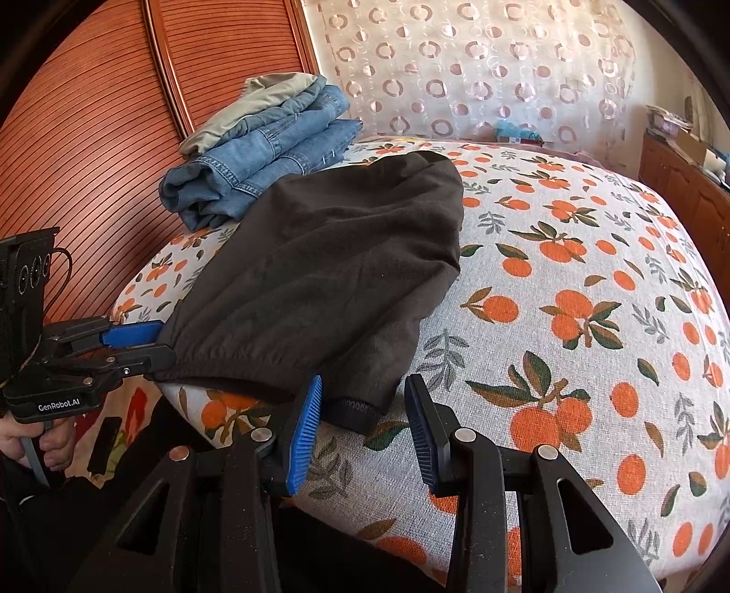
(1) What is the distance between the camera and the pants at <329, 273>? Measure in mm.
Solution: It's 177 mm away.
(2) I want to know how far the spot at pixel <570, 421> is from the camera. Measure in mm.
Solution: Somewhere near 100 mm.
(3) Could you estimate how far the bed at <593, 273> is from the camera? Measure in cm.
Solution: Close to 15.4 cm.
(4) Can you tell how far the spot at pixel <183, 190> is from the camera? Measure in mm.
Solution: That's 298 mm.
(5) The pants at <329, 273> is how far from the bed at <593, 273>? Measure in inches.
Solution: Just about 7.5 in.
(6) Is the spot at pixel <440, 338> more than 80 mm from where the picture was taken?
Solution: Yes.
